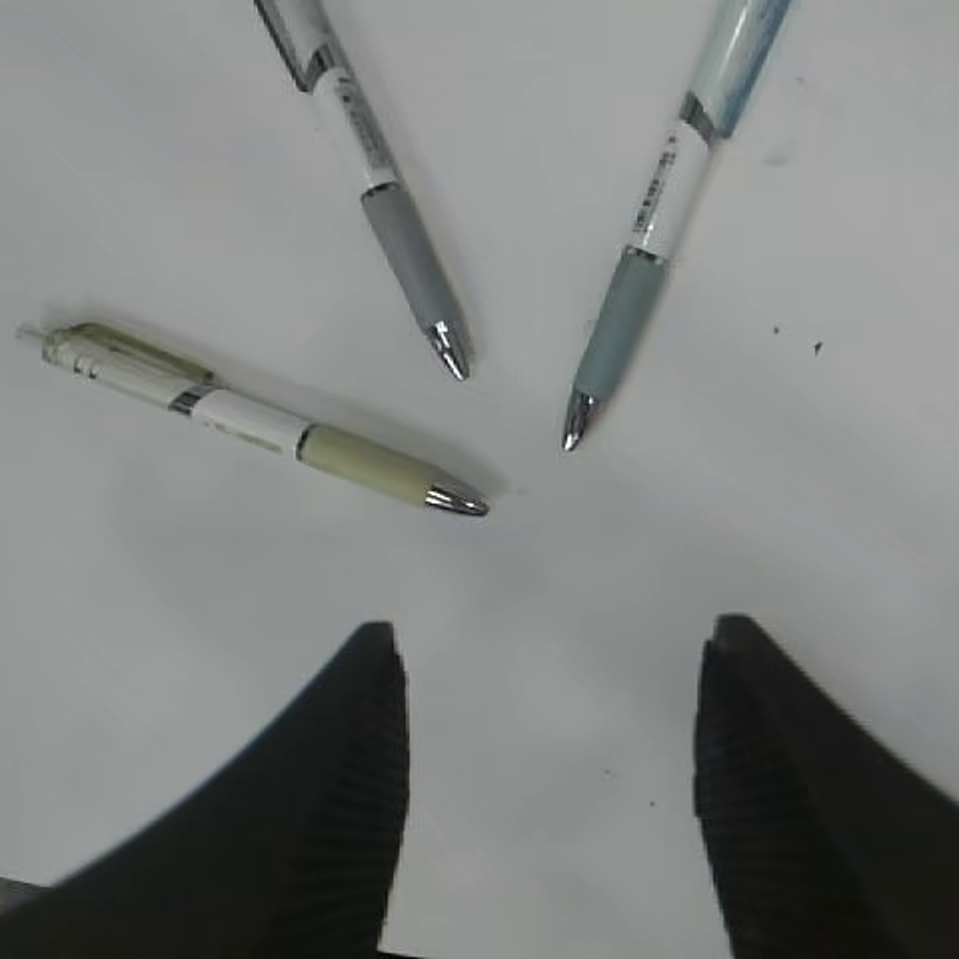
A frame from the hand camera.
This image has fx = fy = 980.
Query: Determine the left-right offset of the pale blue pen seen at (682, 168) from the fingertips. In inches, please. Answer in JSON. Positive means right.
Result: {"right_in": 1.5}
